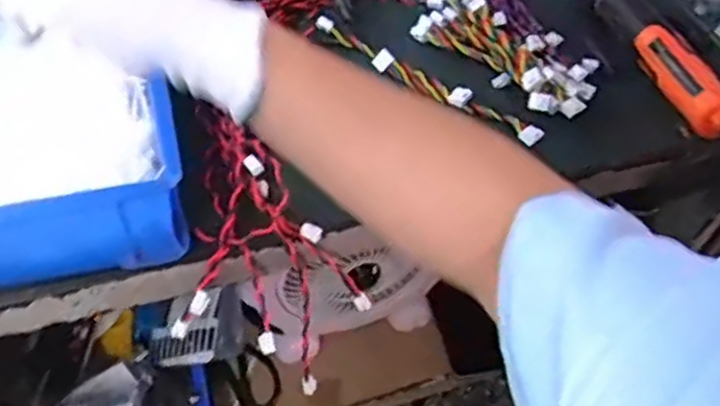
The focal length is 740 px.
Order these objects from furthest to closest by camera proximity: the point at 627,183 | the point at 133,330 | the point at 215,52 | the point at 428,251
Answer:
the point at 133,330 → the point at 627,183 → the point at 428,251 → the point at 215,52

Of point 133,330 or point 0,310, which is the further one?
point 133,330

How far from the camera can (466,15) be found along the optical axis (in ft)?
2.349

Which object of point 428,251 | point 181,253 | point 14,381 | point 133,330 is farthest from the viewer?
point 133,330

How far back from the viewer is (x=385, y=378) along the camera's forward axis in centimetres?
89.2

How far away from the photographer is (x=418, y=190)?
38.6 centimetres

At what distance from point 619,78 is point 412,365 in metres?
0.409

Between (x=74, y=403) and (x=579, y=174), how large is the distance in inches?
21.51

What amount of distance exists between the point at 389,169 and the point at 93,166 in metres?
0.254

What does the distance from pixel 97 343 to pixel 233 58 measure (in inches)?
23.57

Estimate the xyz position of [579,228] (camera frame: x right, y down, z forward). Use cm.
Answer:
(9.9, 1.1, 33.8)

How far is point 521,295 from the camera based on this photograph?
1.086 feet

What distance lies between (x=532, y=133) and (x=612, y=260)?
35.1 centimetres

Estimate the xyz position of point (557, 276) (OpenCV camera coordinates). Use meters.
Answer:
(0.083, 0.031, 0.315)

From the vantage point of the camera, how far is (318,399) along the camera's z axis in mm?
872

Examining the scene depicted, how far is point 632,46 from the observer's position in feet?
2.368

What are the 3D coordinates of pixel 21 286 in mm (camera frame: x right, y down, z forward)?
(-226, 56, 482)

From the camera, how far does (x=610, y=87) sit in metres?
0.699

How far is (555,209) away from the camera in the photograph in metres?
0.360

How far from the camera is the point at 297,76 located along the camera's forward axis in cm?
35.9

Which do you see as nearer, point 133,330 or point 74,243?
point 74,243

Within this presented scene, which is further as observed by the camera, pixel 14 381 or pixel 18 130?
pixel 14 381

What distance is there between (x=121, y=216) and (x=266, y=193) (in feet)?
0.425
